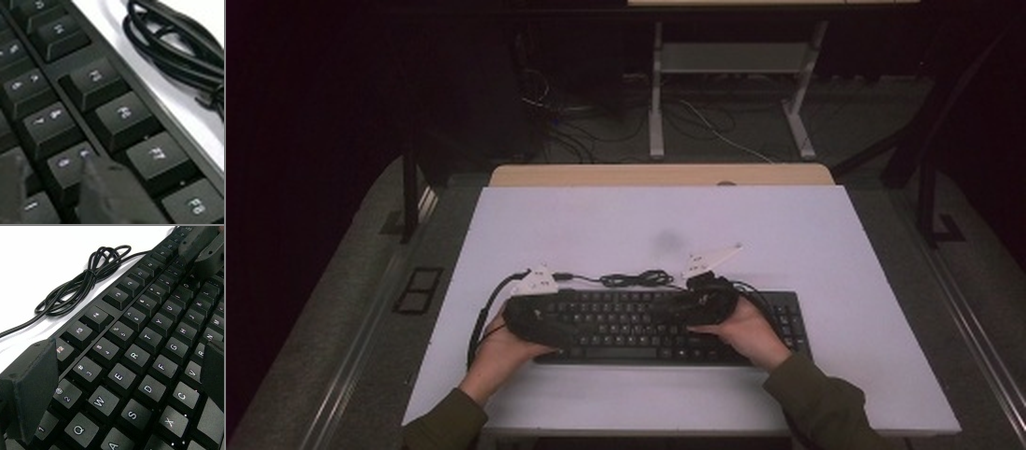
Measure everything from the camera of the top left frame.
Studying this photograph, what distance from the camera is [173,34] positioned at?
0.20 meters

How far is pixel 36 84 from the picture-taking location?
160 mm

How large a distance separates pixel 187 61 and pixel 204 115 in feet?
0.07

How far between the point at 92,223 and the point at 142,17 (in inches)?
5.04

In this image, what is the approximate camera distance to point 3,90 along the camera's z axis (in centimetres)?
16.1

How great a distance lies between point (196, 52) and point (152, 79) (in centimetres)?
2.0

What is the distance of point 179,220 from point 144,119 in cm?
3.5

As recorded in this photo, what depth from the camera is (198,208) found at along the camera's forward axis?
127mm

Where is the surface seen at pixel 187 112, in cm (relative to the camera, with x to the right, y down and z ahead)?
(2.6, 0.1, 17.7)

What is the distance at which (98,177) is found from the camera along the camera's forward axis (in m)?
0.09

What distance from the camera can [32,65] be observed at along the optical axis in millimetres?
168

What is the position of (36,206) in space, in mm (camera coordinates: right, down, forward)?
(-22, 27, 128)

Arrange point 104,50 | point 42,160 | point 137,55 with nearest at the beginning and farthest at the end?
1. point 42,160
2. point 104,50
3. point 137,55

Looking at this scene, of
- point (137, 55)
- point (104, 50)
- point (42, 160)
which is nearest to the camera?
point (42, 160)

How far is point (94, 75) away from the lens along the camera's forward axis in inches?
6.29

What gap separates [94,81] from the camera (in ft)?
0.52

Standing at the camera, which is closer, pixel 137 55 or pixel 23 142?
pixel 23 142

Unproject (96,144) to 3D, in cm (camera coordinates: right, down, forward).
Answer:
(-0.5, 1.0, 14.6)

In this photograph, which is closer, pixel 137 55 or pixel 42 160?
pixel 42 160

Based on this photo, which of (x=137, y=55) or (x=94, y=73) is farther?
(x=137, y=55)

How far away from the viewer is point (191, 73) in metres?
0.17

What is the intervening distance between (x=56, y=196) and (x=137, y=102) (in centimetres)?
4.0
